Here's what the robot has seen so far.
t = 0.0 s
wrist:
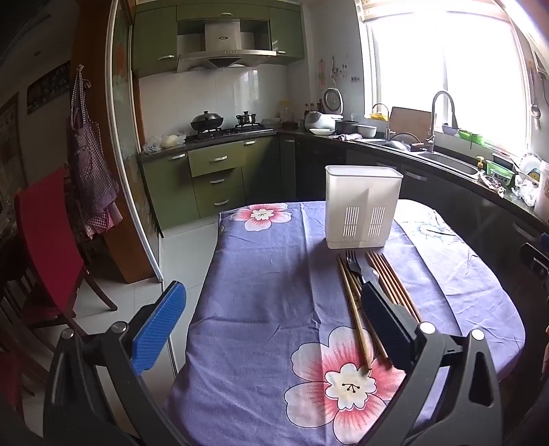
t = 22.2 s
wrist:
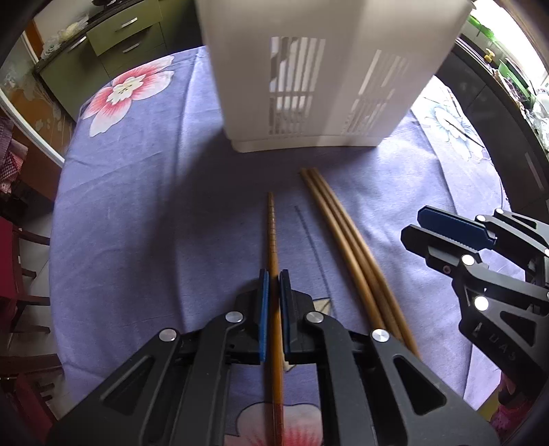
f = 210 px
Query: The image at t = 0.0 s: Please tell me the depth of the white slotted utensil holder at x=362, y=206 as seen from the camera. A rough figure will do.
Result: It's roughly 36 centimeters from the lens.
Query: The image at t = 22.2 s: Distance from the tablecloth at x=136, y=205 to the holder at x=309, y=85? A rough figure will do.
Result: Roughly 15 centimeters in a straight line.
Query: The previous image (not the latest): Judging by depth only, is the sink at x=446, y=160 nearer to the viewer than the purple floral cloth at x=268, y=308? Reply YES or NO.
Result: NO
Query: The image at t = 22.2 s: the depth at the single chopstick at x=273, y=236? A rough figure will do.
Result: About 14 centimeters.
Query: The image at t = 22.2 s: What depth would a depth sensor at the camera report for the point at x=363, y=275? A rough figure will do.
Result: Depth: 13 centimeters.
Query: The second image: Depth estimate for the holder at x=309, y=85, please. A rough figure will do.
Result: 10 centimeters from the camera.
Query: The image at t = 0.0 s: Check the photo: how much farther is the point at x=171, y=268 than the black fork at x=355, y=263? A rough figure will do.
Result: Around 110 centimeters, I think.
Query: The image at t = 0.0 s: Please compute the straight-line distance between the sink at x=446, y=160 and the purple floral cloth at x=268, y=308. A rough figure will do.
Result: I'd say 135 centimeters.
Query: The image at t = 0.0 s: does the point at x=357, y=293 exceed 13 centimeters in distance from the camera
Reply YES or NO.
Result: YES
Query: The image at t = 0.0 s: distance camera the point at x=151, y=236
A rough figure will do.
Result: 141 centimeters or so.
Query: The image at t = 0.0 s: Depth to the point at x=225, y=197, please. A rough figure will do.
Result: The depth is 195 centimeters.
